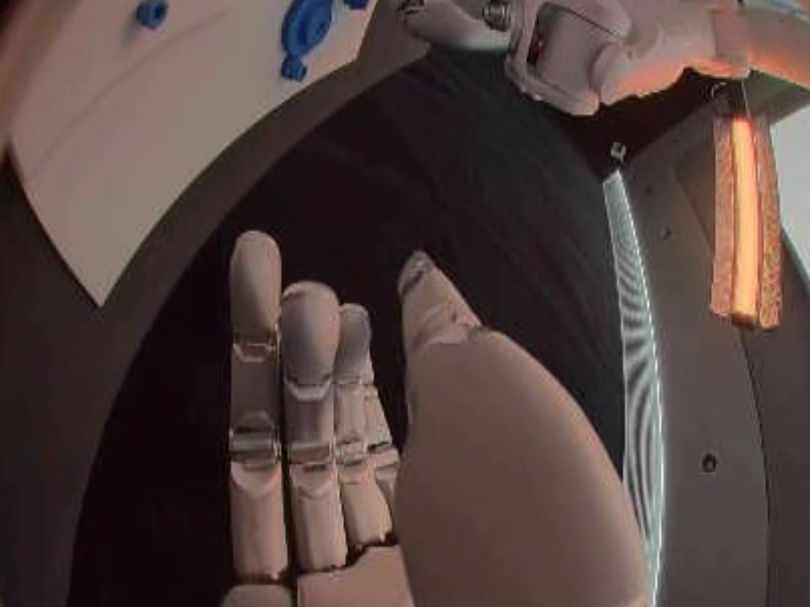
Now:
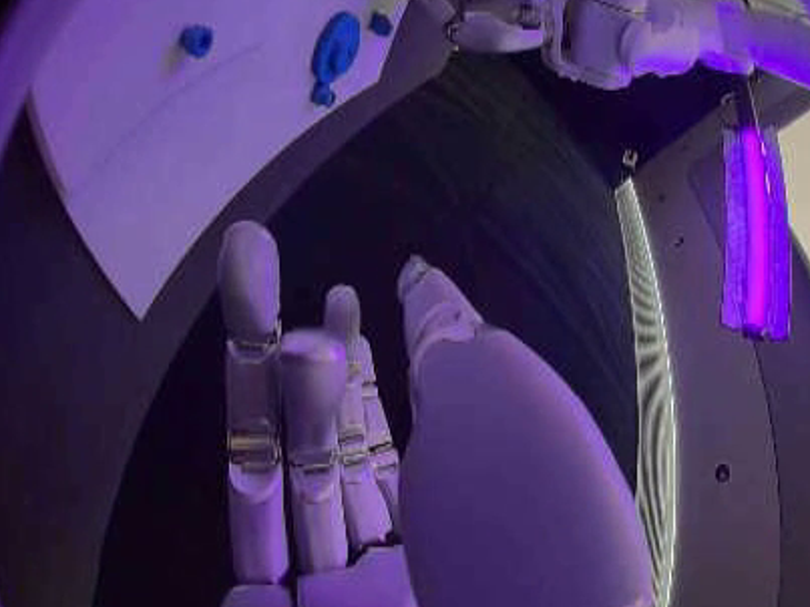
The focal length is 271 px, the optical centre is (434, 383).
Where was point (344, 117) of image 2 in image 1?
[318, 95]
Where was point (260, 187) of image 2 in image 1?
[227, 167]
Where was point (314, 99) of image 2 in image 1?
[284, 73]
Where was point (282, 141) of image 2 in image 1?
[250, 118]
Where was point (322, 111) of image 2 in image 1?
[294, 87]
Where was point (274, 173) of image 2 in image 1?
[242, 152]
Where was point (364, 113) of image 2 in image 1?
[342, 93]
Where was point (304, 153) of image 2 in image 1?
[276, 132]
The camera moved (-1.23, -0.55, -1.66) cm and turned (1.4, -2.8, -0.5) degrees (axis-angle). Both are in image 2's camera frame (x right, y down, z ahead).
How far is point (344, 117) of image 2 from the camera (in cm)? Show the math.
In image 1: (318, 95)
Lens distortion: too large to triangulate
Depth ~ 30.2 cm
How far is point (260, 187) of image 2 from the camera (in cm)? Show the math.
In image 1: (227, 167)
Lens distortion: too large to triangulate
Depth ~ 21.6 cm
